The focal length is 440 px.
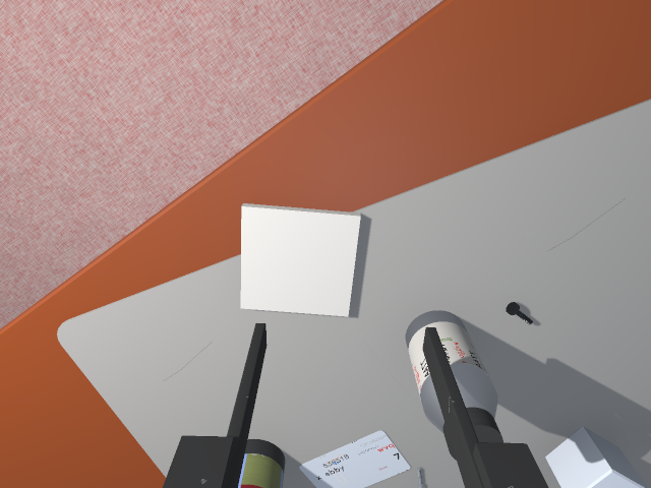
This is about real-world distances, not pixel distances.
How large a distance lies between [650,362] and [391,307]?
21.1cm

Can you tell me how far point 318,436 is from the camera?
379mm

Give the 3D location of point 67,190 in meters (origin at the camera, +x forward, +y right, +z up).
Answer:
(1.040, -0.609, 0.126)

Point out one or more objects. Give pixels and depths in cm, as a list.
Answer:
- bottle (464,373): 26.3 cm
- tile (297,259): 30.4 cm
- bolt (515,310): 31.5 cm
- card (357,464): 39.1 cm

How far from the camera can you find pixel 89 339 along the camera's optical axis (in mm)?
340

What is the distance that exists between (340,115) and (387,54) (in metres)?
0.044

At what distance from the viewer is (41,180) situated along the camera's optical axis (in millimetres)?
1030

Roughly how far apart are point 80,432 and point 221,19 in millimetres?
800

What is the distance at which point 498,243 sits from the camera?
304 millimetres

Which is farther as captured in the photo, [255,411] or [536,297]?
[255,411]

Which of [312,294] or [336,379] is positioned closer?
[312,294]

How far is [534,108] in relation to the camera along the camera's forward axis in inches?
10.63

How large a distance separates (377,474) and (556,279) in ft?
0.761

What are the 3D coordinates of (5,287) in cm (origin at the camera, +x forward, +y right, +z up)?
(114.8, -83.5, -11.3)

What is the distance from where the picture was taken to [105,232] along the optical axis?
1082mm

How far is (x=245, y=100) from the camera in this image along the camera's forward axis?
953mm

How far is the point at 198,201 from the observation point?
0.296 meters

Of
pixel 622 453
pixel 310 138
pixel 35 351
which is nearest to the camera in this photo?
pixel 310 138
